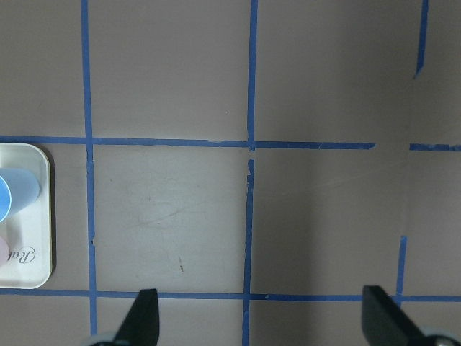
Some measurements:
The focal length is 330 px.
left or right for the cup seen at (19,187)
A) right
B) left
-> B)
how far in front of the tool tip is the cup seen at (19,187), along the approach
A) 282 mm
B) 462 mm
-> A)
